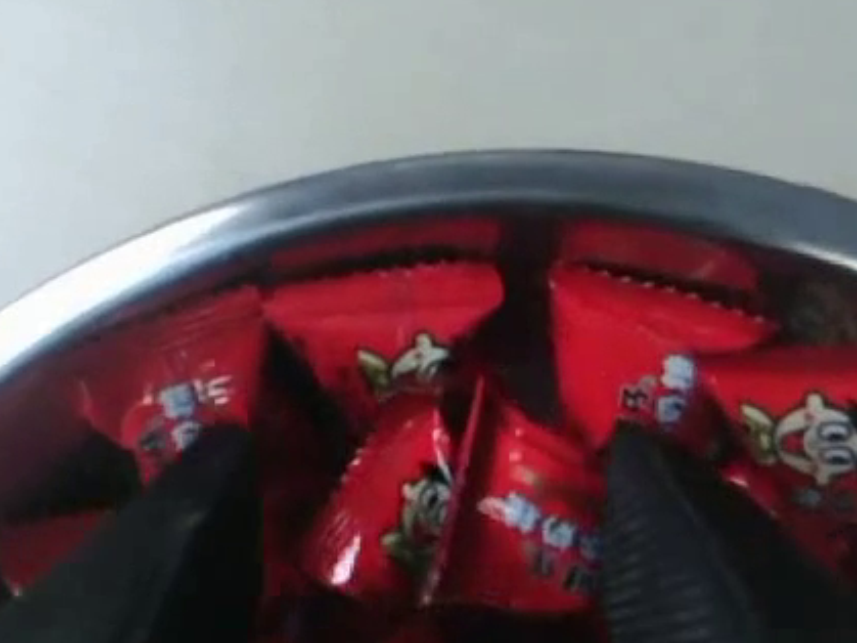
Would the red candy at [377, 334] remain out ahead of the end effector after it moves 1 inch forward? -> no
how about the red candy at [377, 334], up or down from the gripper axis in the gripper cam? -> up
